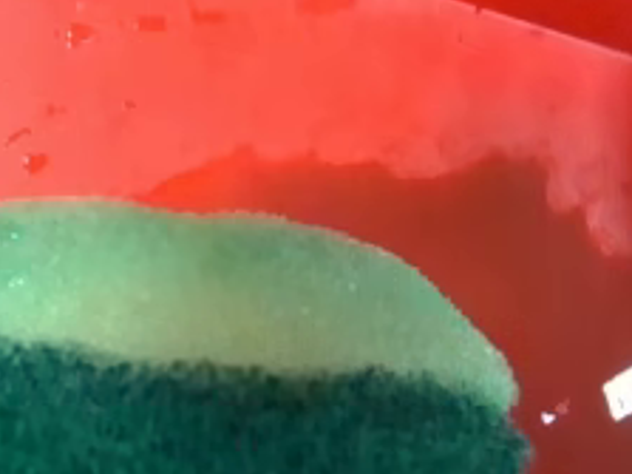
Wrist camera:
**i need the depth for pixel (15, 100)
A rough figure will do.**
195 mm.

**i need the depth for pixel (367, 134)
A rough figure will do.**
218 mm.

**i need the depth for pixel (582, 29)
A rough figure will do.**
225 mm.

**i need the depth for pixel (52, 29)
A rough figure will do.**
195 mm.

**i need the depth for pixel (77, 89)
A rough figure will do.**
198 mm.

